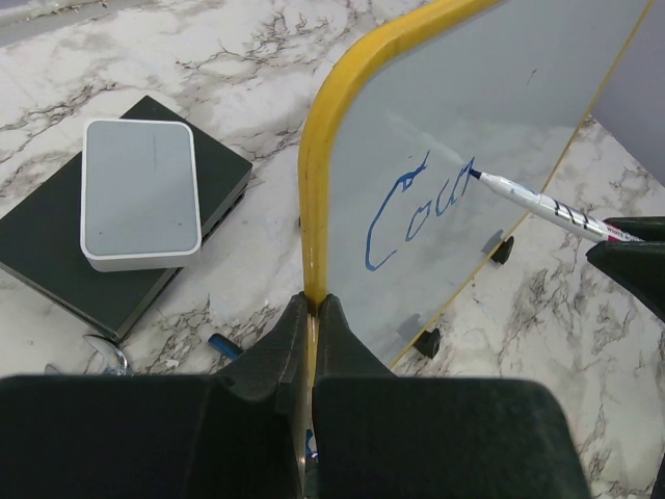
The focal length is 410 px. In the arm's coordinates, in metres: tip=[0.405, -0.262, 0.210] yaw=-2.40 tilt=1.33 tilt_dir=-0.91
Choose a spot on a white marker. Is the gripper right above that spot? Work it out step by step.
White marker: at (553, 210)
Spot straight below the gripper: (317, 306)
Gap right in the picture ≈ 0.106 m
Gap up in the picture ≈ 0.051 m
Picture right, in the arm's axes = (cos(yaw), sin(yaw)) = (cos(-2.40), sin(-2.40)) = (-0.737, -0.675)
Picture up, in the arm's axes = (-sin(yaw), cos(yaw)) = (0.675, -0.737)
Move = gap right × picture right + gap up × picture up = 0.106 × (-0.737, -0.675) + 0.051 × (0.675, -0.737) = (-0.044, -0.109) m
Target = tip + move = (0.405, -0.262) + (-0.044, -0.109) = (0.361, -0.371) m
Distance to move = √((-0.044)² + (-0.109)²) = 0.118 m
Lined up (within 0.02 m)? 0.118 ≥ 0.02, so no
